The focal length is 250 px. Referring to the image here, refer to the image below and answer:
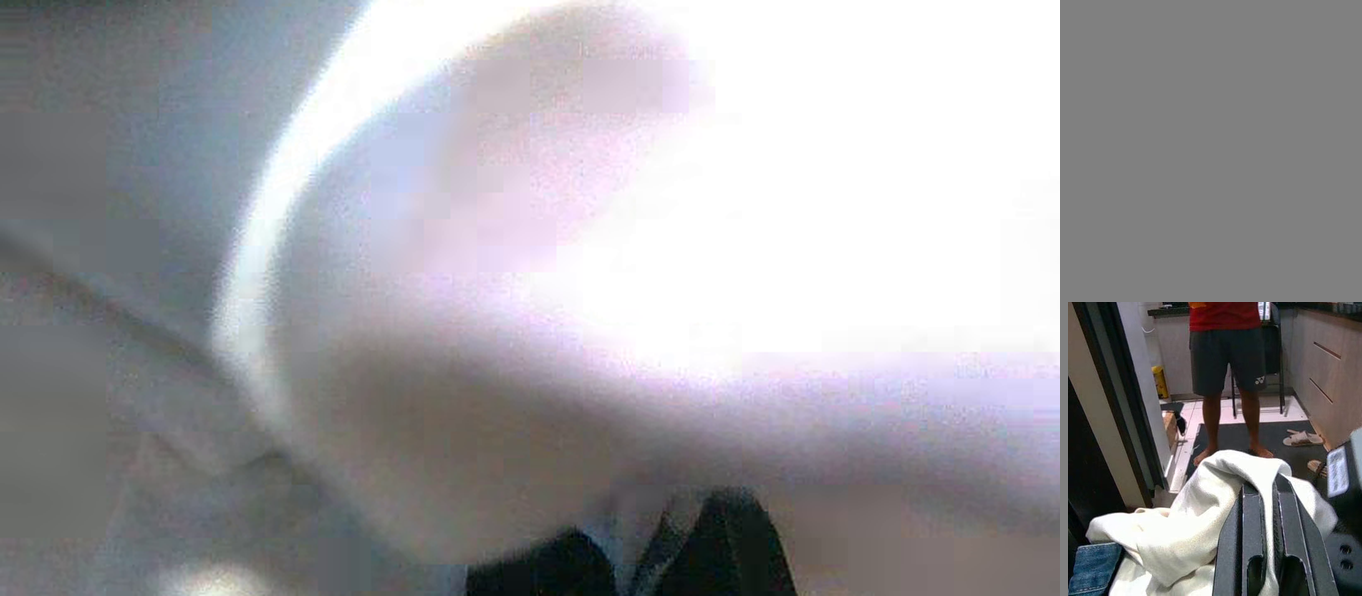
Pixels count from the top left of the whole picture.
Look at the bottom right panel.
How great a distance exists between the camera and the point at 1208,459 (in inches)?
4.60

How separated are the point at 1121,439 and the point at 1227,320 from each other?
26.02 inches

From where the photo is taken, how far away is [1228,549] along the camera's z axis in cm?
7.3

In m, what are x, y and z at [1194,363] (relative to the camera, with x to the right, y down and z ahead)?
(-0.094, -0.397, 1.164)

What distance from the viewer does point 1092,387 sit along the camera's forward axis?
34.83 inches

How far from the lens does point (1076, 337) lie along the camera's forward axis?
808 millimetres

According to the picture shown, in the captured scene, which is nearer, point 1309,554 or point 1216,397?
point 1309,554

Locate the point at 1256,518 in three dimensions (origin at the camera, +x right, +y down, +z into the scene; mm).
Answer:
(13, 22, 79)

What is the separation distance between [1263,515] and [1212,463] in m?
0.04

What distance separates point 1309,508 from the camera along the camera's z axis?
9.2 cm

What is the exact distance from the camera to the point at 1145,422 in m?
1.06

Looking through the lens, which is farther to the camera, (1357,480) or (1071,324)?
(1071,324)

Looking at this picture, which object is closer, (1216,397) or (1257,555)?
(1257,555)

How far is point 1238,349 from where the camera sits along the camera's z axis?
3.652 ft

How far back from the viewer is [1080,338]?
31.86 inches

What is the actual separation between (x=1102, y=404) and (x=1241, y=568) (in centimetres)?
95.4

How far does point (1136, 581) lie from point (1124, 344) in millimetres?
913
